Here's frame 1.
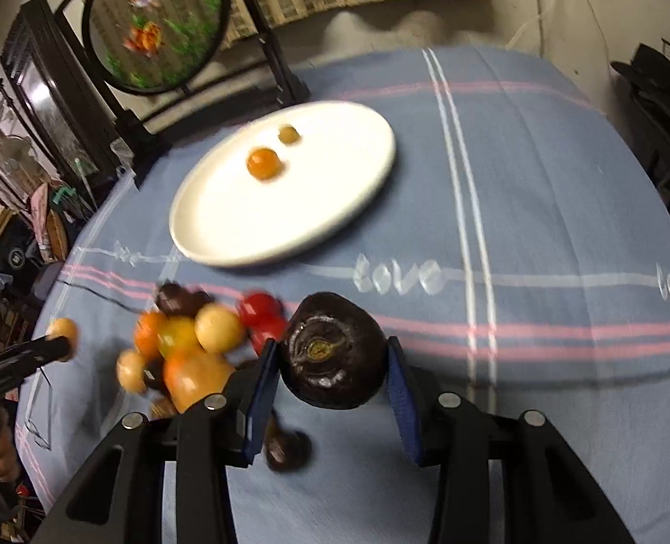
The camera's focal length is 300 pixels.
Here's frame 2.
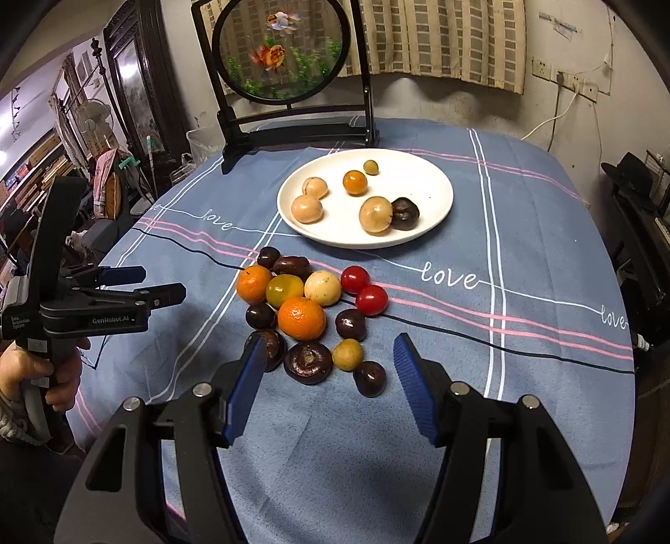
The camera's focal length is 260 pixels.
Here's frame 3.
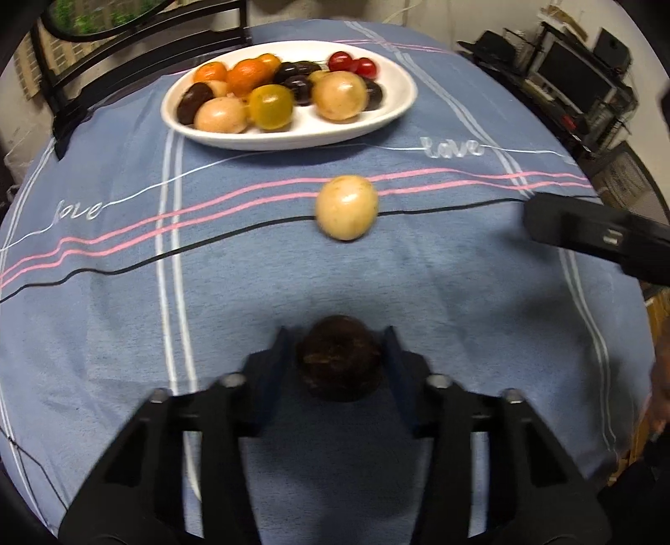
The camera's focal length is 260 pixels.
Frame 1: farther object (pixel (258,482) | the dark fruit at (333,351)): pixel (258,482)
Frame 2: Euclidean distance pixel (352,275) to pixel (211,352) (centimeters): 17.7
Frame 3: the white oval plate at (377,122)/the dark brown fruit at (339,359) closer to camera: dark brown fruit
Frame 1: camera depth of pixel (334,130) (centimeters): 32.4
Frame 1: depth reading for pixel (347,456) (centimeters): 15.0
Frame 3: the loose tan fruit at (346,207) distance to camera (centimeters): 13.6
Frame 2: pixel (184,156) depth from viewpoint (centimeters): 125.7
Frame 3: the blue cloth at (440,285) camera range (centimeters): 15.0
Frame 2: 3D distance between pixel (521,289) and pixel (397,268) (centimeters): 15.2
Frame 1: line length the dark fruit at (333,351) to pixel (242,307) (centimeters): 12.2
